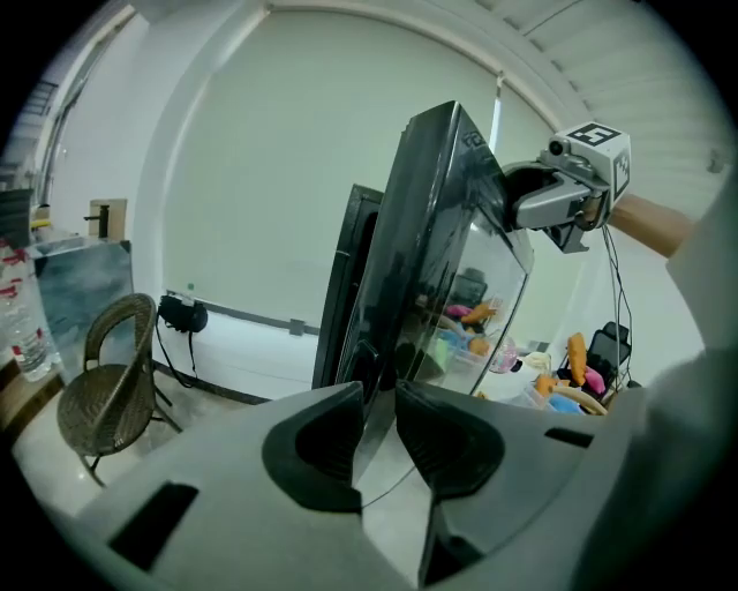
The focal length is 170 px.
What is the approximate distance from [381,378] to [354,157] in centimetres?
92.5

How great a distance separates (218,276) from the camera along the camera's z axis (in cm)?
76.3

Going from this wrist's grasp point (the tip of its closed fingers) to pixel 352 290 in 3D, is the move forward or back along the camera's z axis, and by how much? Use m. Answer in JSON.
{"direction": "forward", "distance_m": 0.179}

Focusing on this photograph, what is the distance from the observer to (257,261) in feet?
2.576

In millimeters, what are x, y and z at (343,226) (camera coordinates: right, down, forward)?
(-50, -108, 260)

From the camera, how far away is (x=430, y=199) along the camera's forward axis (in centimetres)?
8.7

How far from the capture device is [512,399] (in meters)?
0.996

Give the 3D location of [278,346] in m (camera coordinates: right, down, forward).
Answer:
(-0.505, 0.267, 0.825)

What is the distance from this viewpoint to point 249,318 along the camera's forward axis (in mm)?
883

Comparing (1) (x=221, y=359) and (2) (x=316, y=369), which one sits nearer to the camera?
(2) (x=316, y=369)

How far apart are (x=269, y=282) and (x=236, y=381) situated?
55.7cm

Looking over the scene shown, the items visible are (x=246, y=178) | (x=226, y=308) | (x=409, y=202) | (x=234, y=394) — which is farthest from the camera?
(x=226, y=308)

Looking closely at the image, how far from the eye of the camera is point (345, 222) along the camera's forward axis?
0.843ft

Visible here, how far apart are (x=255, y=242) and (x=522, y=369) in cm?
215.9

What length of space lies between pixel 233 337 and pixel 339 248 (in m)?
0.887

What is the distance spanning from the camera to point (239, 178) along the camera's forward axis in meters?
0.620

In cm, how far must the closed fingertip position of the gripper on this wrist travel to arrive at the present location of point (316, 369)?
27.1

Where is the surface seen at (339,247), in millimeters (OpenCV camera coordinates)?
(-56, -76, 267)

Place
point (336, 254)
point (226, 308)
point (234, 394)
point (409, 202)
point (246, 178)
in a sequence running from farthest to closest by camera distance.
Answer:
1. point (226, 308)
2. point (234, 394)
3. point (246, 178)
4. point (336, 254)
5. point (409, 202)

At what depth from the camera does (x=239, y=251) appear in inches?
29.32

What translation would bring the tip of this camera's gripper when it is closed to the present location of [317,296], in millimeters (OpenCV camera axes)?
(-313, -52, 791)

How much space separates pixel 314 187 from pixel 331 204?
117 millimetres

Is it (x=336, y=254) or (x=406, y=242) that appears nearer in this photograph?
(x=406, y=242)

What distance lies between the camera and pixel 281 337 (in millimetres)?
889

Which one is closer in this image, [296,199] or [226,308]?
[296,199]

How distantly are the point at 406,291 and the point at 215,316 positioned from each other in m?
1.187

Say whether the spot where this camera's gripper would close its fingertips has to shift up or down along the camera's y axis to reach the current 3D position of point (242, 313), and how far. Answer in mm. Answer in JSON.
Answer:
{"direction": "down", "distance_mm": 49}
